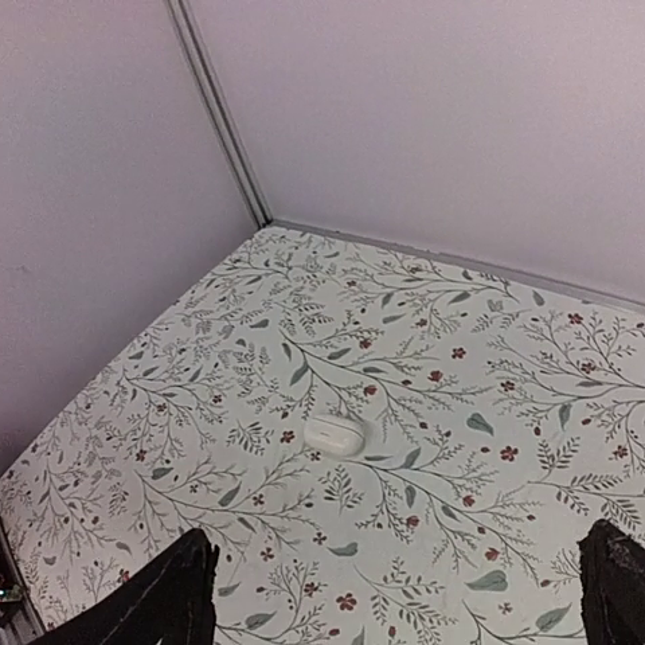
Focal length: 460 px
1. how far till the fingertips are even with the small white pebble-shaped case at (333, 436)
around 29.0 centimeters
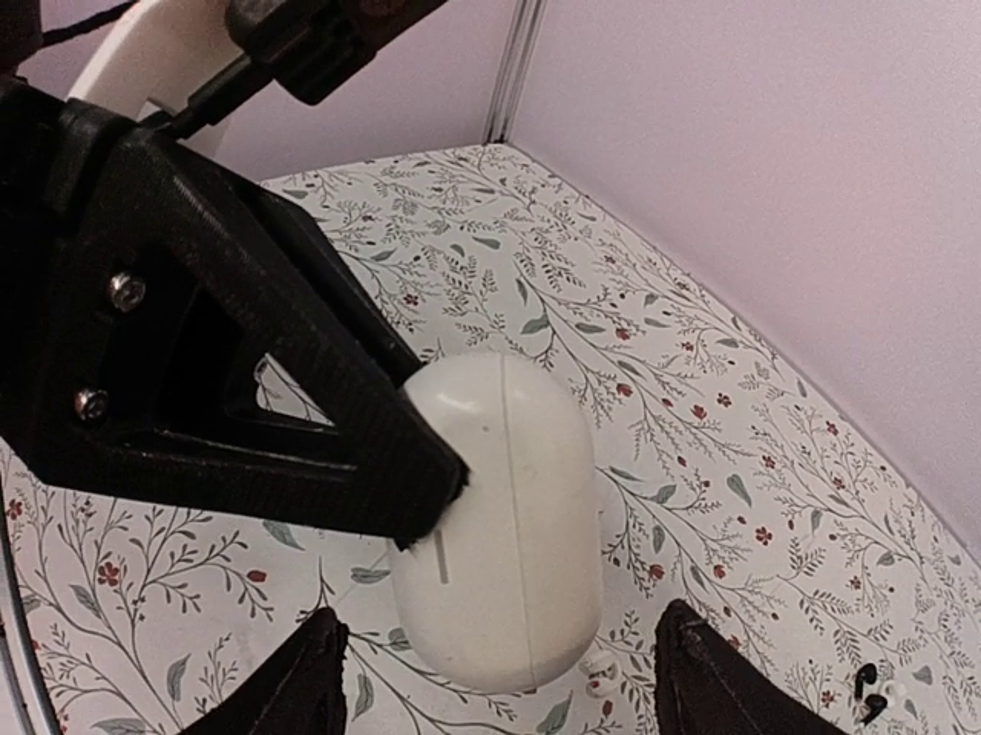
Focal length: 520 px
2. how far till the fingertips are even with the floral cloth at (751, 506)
around 23.1 centimeters
